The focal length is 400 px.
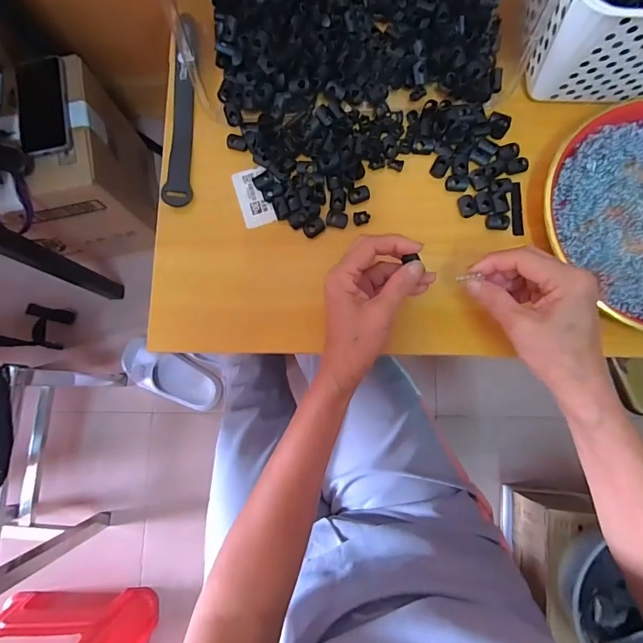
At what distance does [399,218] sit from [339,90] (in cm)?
13.4

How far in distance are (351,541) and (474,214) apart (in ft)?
1.14

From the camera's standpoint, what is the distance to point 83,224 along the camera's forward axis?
760mm

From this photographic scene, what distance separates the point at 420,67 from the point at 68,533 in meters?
0.91

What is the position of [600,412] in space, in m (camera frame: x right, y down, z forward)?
(0.188, 0.061, 0.270)

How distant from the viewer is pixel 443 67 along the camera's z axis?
15.24 inches

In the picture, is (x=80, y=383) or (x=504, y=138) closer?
(x=504, y=138)

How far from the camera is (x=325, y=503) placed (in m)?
0.50

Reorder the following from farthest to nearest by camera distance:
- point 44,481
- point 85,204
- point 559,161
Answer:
1. point 44,481
2. point 85,204
3. point 559,161

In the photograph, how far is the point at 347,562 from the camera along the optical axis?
38.4 centimetres

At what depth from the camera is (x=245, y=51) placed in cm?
37.7

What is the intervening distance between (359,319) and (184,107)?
0.28m

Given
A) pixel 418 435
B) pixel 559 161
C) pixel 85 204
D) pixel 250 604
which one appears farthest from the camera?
pixel 85 204

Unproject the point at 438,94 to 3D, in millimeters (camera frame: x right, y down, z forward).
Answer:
(117, -228, 405)

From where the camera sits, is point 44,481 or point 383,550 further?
point 44,481

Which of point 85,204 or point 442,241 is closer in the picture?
point 442,241

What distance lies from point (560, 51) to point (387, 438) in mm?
403

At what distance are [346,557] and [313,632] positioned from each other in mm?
85

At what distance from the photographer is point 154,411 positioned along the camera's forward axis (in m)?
0.87

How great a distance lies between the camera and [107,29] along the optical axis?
705mm

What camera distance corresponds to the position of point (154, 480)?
0.86 m

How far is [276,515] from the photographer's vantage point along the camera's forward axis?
0.999ft

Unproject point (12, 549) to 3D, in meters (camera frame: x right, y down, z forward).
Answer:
(-0.466, 0.345, 0.605)
